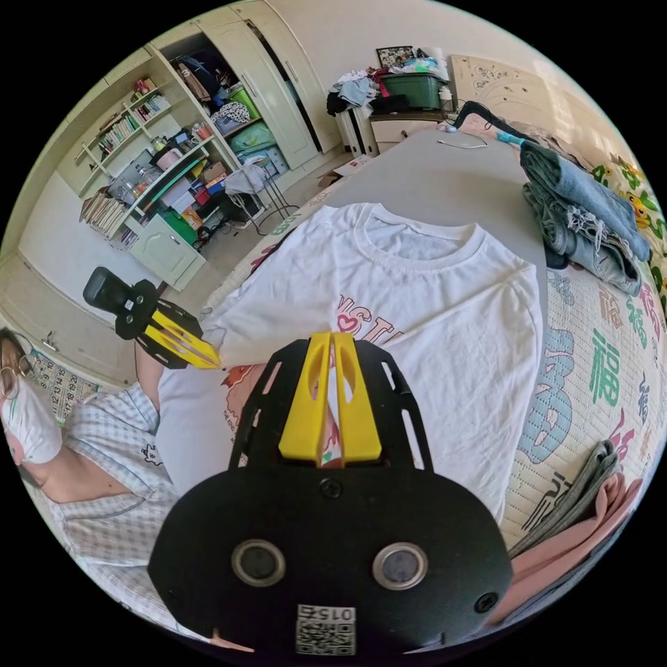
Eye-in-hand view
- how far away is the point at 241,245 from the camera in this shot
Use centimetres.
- 154.6 centimetres
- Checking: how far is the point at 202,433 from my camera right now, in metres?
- 0.257 metres
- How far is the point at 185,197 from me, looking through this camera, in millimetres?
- 1340 millimetres
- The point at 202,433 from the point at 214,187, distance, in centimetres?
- 218.2 centimetres
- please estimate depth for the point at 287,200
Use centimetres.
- 167.2 centimetres
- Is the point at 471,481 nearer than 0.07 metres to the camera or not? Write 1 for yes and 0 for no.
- 0
